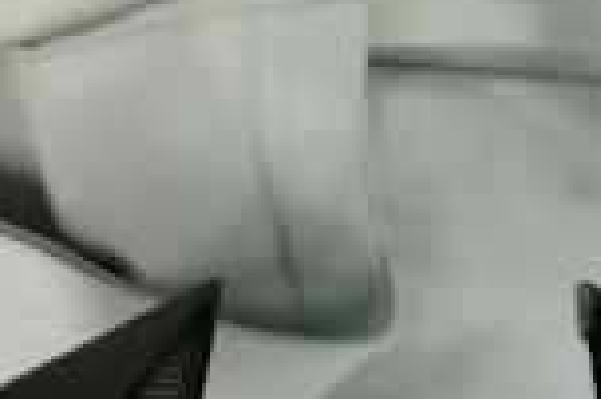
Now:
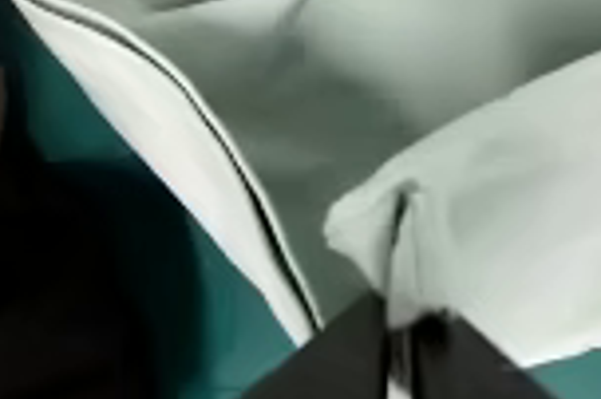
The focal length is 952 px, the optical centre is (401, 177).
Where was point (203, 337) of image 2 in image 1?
out of view
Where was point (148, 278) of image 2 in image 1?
out of view
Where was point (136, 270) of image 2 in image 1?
out of view
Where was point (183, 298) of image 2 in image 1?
out of view
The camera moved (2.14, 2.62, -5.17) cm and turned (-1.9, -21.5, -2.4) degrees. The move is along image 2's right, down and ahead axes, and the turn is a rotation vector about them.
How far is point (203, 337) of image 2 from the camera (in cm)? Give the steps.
Same point in image 1: out of view, so can't triangulate
Depth by eye ~ 34.8 cm
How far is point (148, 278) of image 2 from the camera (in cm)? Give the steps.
Same point in image 1: out of view, so can't triangulate
Depth by eye ~ 34.6 cm
